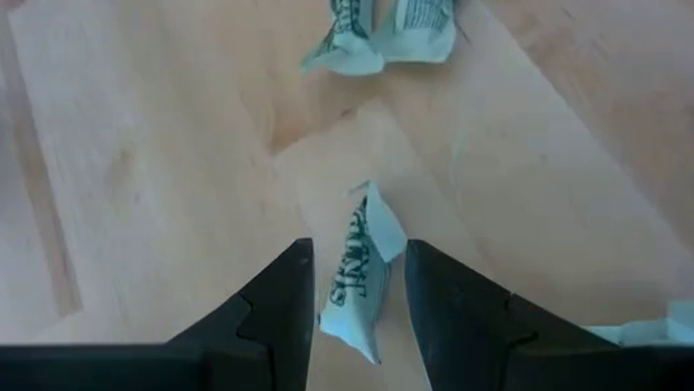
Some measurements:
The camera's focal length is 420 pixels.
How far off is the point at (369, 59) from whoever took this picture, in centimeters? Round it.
13 centimeters.
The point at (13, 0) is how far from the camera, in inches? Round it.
8 inches.
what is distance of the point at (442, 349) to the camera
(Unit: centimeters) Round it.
8 centimeters.
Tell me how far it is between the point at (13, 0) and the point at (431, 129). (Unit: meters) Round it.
0.21 meters.
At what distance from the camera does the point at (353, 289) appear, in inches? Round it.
5 inches.
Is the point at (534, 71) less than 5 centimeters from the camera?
No.
